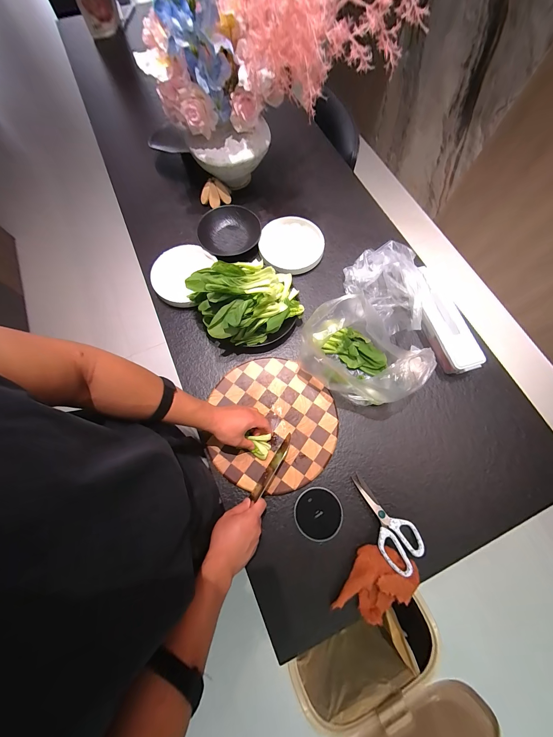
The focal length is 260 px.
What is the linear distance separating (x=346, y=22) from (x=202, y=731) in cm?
268.7

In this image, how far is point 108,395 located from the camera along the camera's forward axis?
1.246 ft

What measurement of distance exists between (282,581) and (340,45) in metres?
1.061

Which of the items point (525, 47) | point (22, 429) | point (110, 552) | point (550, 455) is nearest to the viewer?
point (22, 429)

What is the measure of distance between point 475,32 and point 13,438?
88.62 inches

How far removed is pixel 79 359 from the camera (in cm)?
33.6

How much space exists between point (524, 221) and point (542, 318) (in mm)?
546

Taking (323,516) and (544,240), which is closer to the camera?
(323,516)

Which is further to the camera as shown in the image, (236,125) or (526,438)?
(236,125)

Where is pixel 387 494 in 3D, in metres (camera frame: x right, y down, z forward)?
(0.255, 0.290, 0.599)

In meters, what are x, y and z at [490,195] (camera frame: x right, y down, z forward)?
(1.249, -1.008, 1.515)

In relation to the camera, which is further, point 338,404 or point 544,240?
point 544,240

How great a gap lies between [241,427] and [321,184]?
896mm

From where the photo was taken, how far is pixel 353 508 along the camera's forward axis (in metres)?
0.589

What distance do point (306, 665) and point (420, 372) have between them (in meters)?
0.765

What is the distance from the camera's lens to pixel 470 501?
0.593m

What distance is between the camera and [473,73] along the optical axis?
1328 millimetres

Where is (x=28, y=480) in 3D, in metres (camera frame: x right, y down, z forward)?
(-0.177, 0.080, 0.186)

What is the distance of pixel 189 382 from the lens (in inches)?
26.85

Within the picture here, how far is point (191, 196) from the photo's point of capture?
901mm

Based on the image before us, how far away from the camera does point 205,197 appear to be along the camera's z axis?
85.7cm

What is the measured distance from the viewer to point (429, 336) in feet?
2.318

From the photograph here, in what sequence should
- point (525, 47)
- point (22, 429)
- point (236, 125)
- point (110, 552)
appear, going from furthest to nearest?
point (525, 47)
point (236, 125)
point (110, 552)
point (22, 429)
